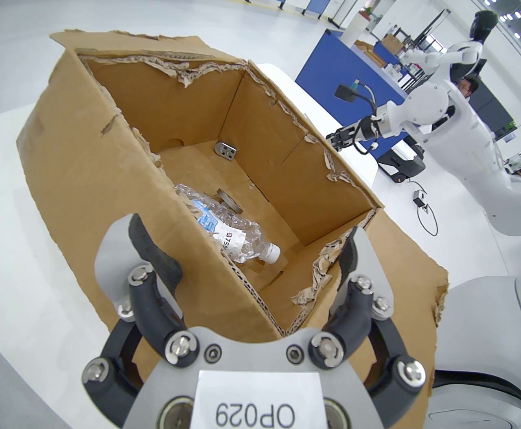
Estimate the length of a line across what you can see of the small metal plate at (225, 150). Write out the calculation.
Actual size ≈ 4.3 cm
Opposite edges: (214, 145), (234, 155)
Apparent size = sqrt((234 - 214)^2 + (155 - 145)^2) = 22 px
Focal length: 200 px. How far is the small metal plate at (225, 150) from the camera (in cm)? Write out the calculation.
Depth = focal length * actual size / apparent size = 200 * 4.3 / 22 = 39.1 cm
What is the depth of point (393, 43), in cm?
244.2
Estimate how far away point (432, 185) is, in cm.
296.6
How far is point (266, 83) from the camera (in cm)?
29.9
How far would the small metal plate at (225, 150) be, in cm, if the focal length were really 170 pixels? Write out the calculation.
Depth = focal length * actual size / apparent size = 170 * 4.3 / 22 = 33.2 cm
